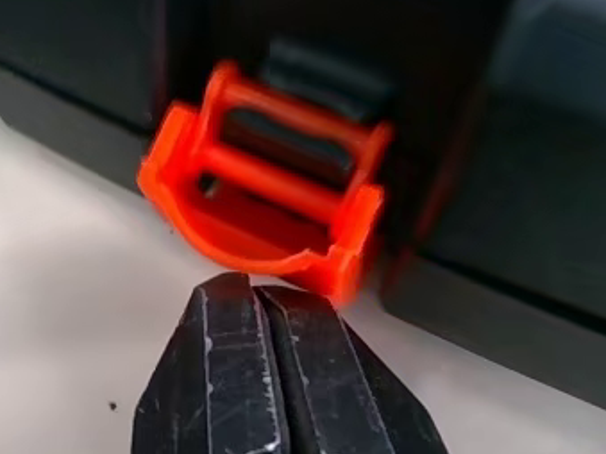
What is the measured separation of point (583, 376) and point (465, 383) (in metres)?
0.02

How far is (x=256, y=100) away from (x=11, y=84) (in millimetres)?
43

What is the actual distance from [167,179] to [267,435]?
0.120ft

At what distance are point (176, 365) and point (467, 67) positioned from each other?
44 millimetres

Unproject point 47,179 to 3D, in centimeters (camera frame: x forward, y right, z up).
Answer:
(13.5, -5.0, 0.9)

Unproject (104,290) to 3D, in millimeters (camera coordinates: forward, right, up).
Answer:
(123, -35, -11)

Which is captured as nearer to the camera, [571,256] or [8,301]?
[571,256]

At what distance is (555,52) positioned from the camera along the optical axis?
66 millimetres

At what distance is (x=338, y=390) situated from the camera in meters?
0.07

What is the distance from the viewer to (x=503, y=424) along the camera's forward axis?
10.8 cm

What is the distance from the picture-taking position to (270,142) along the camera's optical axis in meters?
0.09

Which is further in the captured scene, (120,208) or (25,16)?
(120,208)

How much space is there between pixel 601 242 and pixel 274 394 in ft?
0.12

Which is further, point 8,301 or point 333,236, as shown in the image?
point 8,301

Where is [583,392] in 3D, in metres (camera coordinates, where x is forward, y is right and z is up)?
(0.104, 0.039, -0.023)

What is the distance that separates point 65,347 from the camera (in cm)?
11.7

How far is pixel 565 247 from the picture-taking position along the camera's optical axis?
0.260ft

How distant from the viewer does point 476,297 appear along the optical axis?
0.09 meters

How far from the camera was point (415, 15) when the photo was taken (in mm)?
78

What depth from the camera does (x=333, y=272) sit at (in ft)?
0.28

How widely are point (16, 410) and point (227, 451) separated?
66 mm
